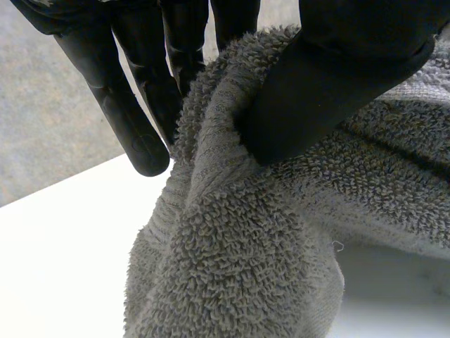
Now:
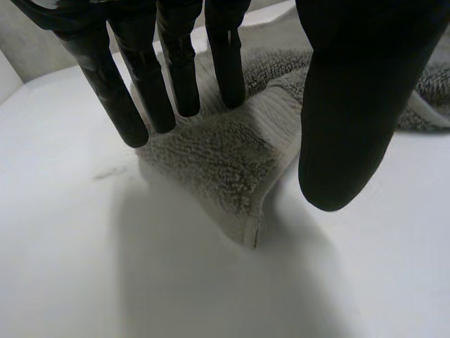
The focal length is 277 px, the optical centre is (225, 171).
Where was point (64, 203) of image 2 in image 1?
out of view
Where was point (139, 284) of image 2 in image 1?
out of view
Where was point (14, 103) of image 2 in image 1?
out of view
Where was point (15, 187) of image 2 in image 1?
out of view
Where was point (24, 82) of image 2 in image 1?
out of view
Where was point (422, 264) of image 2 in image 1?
out of view
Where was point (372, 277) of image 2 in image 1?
out of view
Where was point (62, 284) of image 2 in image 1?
out of view
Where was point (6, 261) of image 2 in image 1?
out of view
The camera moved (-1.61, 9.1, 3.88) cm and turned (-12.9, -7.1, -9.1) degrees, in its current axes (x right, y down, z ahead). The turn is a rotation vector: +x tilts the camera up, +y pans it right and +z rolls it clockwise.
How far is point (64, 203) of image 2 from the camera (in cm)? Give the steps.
In image 1: out of view, so can't triangulate
Estimated depth ≈ 20.2 cm
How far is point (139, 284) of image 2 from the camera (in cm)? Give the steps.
In image 1: out of view, so can't triangulate
Estimated depth ≈ 14.1 cm
